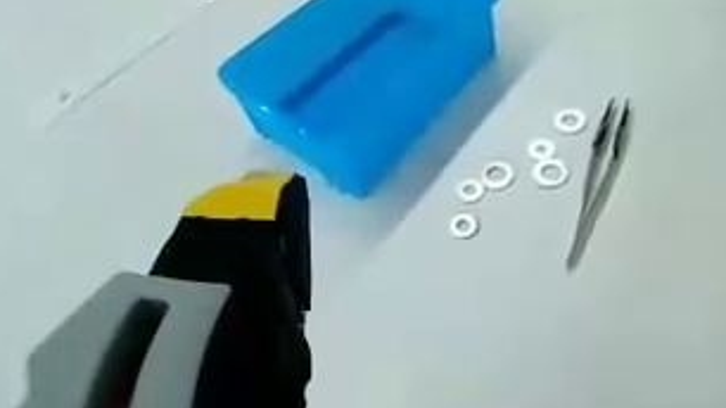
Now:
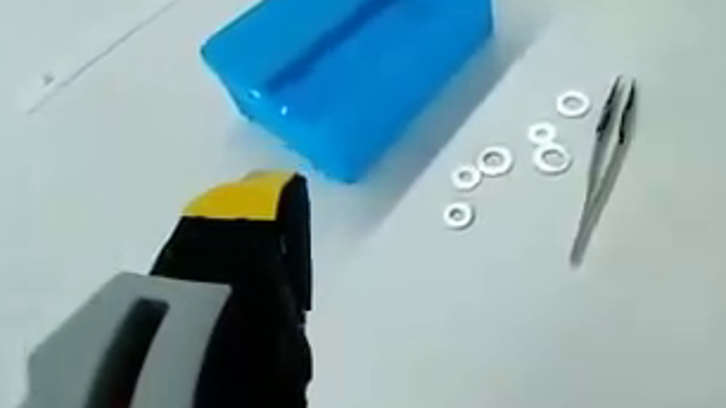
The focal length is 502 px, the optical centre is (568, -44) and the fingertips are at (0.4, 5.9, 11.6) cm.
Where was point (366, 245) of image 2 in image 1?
[376, 254]
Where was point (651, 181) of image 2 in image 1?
[647, 193]
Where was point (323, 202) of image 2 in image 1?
[335, 213]
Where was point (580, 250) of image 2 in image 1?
[576, 257]
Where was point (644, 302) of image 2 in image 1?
[636, 306]
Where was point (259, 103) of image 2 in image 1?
[272, 120]
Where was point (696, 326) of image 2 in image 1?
[685, 328]
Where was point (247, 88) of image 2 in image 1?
[260, 106]
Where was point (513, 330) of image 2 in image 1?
[514, 332]
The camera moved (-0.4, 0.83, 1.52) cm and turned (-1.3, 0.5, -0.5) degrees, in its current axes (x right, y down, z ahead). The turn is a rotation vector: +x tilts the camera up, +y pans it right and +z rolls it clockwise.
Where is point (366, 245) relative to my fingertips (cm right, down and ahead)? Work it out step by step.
Match in image 1: (376, 254)
Lens distortion: too large to triangulate
Depth by eye ≈ 19.6 cm
Right of the camera ≈ -9.6 cm
Down from the camera ≈ 13.8 cm
From the fingertips = (right, down, depth) − fingertips = (-9.6, 13.8, 19.6) − (0.4, 5.9, 11.6) = (-10.0, 7.9, 8.0) cm
If I closed now, would that point be between the fingertips? no
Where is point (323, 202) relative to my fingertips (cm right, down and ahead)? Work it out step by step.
Match in image 1: (335, 213)
Lens distortion: too large to triangulate
Depth by eye ≈ 21.4 cm
Right of the camera ≈ -12.6 cm
Down from the camera ≈ 12.7 cm
From the fingertips = (right, down, depth) − fingertips = (-12.6, 12.7, 21.4) − (0.4, 5.9, 11.6) = (-13.0, 6.8, 9.8) cm
If I closed now, would that point be between the fingertips? no
